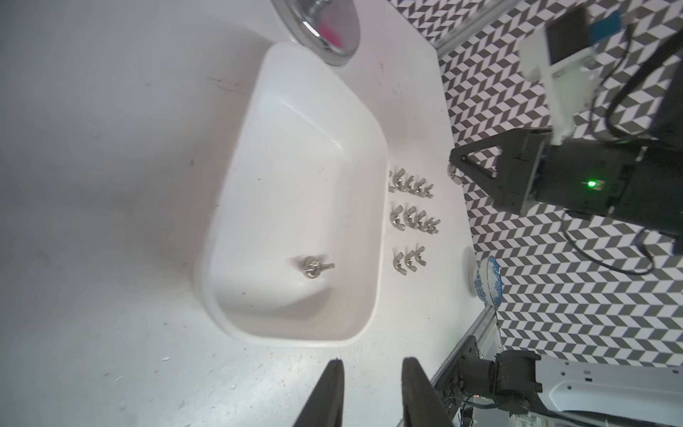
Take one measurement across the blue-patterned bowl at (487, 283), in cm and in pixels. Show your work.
Real span ≈ 7.9 cm
Opposite edges: (470, 285), (501, 281)
Span in the image = √((501 - 470)² + (285 - 281)²) = 31 px
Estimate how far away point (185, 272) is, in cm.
18.3
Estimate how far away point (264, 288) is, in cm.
22.4
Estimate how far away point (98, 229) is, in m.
0.15
